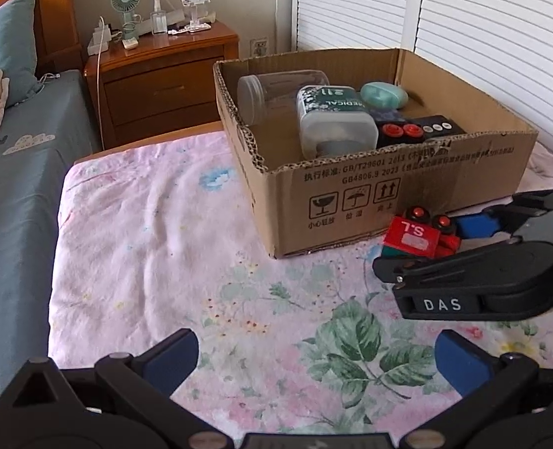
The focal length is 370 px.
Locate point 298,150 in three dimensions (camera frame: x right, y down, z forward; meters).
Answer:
(0.020, -0.069, 0.344)

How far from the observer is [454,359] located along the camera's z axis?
11.0 cm

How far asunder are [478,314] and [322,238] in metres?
0.134

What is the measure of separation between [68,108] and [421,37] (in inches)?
33.66

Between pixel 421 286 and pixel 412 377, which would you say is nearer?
pixel 421 286

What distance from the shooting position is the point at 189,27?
1093mm

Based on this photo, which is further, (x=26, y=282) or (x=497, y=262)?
(x=26, y=282)

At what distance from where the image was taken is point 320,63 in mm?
423

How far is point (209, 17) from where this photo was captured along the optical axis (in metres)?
1.161

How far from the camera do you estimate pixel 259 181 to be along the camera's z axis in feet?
0.713

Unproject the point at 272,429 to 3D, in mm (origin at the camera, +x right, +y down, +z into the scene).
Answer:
(-4, 109, 175)

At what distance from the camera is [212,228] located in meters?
0.292

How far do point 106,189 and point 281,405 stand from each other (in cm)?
26.4

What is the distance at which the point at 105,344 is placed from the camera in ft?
0.703

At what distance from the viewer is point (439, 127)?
35.1 cm

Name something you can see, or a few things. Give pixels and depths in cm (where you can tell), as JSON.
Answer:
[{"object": "floral sheet", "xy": [148, 250], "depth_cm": 27.7}, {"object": "nightstand", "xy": [162, 66], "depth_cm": 98.7}, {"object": "clear jar", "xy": [272, 96]}, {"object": "teal oval case", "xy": [383, 96], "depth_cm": 40.3}, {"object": "green label", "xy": [341, 100], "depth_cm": 31.8}]

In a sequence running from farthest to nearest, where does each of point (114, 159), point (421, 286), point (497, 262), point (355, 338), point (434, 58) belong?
point (434, 58), point (114, 159), point (355, 338), point (421, 286), point (497, 262)

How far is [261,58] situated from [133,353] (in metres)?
0.338
